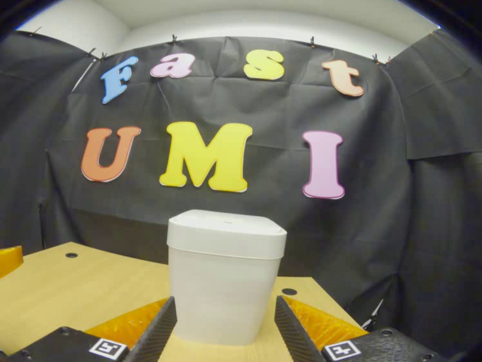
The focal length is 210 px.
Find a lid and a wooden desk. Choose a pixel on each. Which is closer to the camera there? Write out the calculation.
Lid: at (227, 233), depth ≈ 31.3 cm
Wooden desk: at (72, 294), depth ≈ 41.9 cm
Compare the depths: 31.3 < 41.9
Closer to the camera: lid
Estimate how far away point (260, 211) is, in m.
0.769
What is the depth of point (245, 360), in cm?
31.5
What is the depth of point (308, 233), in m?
0.752
